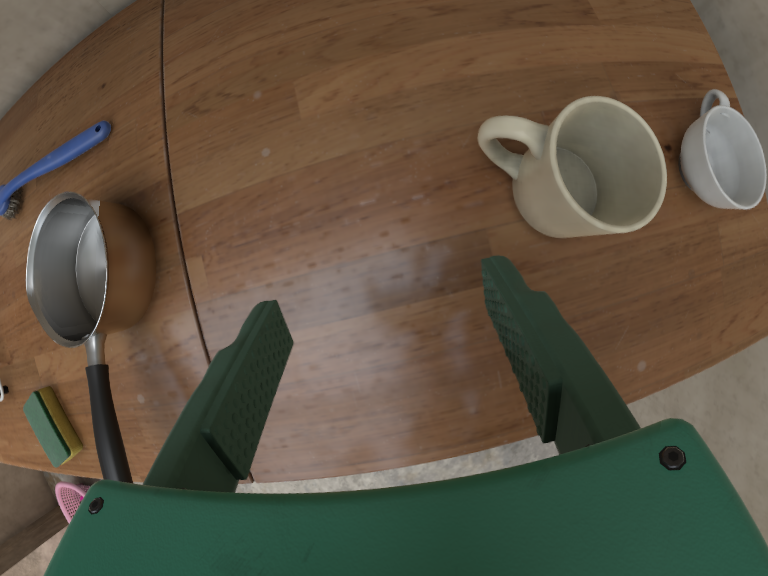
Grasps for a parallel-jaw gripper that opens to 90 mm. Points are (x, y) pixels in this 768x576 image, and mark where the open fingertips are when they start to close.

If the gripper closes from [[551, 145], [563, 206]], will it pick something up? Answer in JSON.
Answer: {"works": false, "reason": "too_narrow"}

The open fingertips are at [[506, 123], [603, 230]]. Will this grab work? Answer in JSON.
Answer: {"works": false, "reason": "too_narrow"}

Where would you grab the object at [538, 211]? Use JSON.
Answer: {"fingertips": [[554, 107], [585, 246]]}

